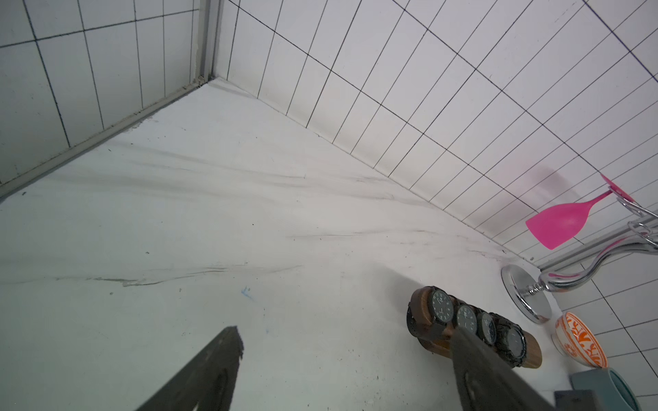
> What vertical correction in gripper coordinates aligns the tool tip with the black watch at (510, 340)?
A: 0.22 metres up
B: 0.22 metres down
B: 0.22 metres down
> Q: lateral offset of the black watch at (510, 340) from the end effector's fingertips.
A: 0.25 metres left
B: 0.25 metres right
B: 0.25 metres right
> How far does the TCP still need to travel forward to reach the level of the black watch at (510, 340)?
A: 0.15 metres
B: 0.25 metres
A: 0.15 metres
